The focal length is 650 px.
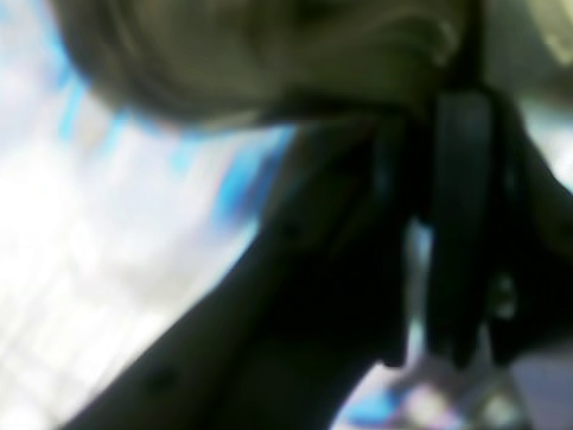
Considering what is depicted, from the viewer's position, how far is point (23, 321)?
20.9 centimetres

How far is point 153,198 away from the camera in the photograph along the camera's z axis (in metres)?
0.187

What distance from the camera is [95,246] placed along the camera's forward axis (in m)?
0.196

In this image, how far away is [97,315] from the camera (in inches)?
8.07

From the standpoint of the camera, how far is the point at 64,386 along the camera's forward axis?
0.709 ft

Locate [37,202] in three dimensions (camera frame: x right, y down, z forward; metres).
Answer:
(-0.064, -0.004, 0.194)

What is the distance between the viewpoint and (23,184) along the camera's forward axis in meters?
0.193

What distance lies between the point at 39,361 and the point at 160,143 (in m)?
0.080

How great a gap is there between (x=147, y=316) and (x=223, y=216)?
0.131ft

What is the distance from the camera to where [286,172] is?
6.89 inches

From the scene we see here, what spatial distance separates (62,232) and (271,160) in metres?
0.062

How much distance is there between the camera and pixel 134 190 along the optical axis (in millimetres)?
187

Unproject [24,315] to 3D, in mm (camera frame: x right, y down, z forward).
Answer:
(-71, 28, 209)

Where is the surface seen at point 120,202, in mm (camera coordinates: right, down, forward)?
(-42, -4, 189)

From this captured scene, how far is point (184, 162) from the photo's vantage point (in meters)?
0.180
